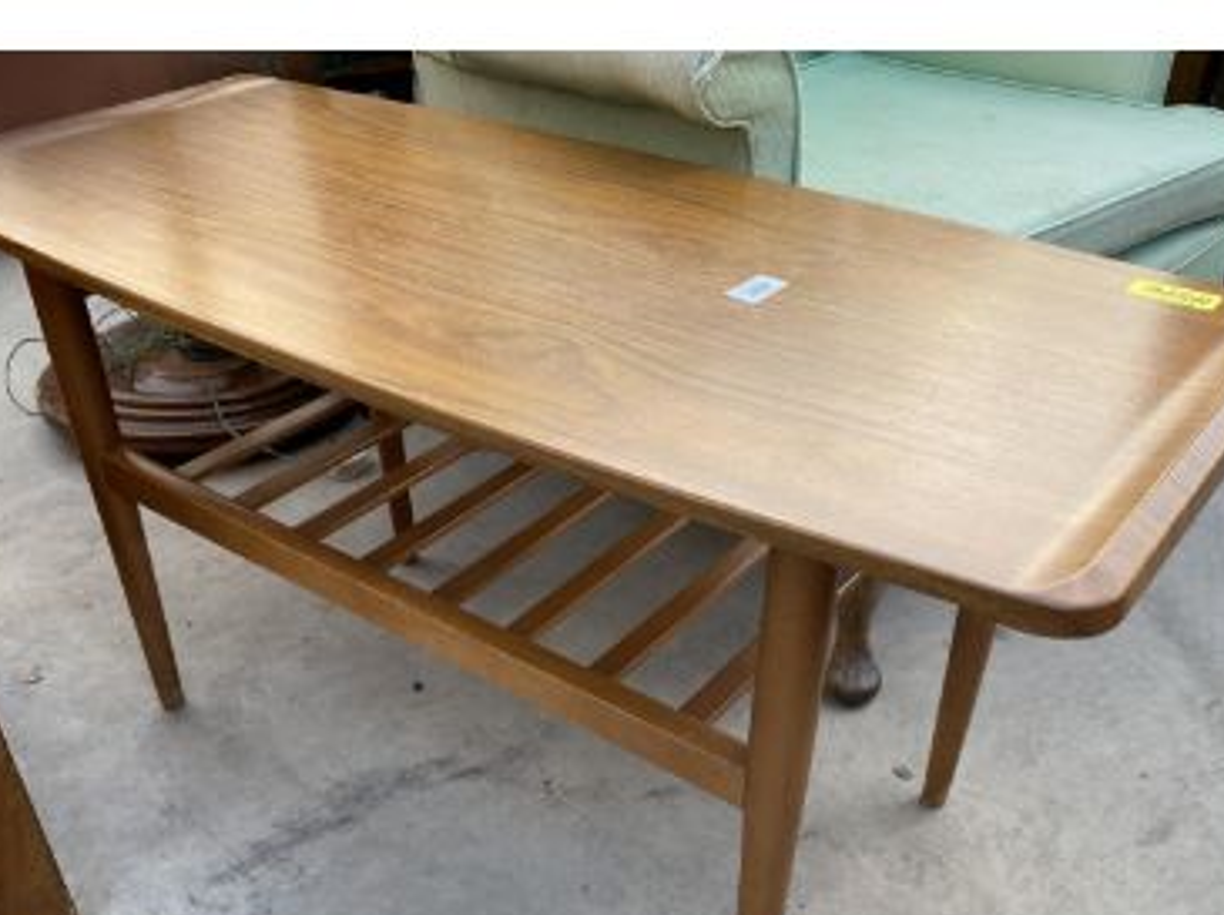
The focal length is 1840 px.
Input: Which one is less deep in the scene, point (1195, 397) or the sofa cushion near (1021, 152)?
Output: point (1195, 397)
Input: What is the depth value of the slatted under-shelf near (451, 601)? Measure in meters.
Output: 1.518 meters
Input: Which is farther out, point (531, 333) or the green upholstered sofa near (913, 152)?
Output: the green upholstered sofa near (913, 152)
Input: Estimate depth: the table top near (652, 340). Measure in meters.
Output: 1.345 meters
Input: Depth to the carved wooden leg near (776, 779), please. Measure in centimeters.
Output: 135.0 centimeters
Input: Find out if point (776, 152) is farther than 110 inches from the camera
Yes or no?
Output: no
